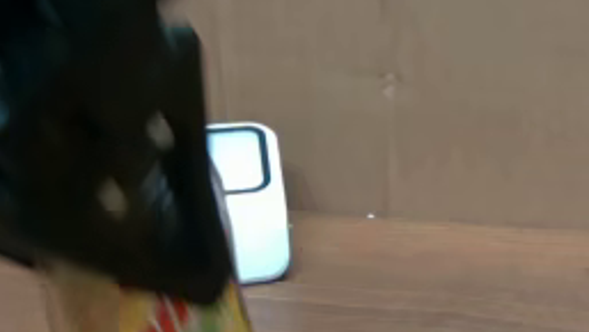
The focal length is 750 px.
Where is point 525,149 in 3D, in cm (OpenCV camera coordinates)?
(18.8, -1.3, 59.1)

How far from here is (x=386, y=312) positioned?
19.44 inches

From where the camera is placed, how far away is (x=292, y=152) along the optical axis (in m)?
0.67

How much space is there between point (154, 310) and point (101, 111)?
0.07 metres

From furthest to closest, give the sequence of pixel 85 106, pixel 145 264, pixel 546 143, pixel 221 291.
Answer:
pixel 546 143 > pixel 221 291 > pixel 145 264 > pixel 85 106

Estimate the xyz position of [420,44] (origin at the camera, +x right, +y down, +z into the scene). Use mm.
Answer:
(101, -95, 596)

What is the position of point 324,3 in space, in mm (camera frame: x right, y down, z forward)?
(26, -128, 613)

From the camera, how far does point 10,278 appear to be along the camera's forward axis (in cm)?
58.9

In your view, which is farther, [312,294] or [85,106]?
[312,294]

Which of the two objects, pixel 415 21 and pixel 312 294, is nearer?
pixel 312 294

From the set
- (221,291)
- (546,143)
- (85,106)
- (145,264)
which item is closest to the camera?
(85,106)

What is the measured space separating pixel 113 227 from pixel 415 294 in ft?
1.25

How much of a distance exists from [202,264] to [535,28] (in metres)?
0.43

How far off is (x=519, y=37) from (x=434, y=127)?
0.321ft

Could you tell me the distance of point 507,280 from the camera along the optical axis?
1.716 feet

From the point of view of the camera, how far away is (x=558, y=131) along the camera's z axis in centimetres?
57.7

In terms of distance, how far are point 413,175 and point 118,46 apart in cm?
49.7

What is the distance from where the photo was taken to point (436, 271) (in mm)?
547

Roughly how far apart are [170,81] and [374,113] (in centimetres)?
46.6

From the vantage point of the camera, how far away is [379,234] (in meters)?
0.61

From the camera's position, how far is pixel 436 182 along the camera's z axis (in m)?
0.63

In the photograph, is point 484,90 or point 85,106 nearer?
point 85,106

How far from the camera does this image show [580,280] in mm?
514
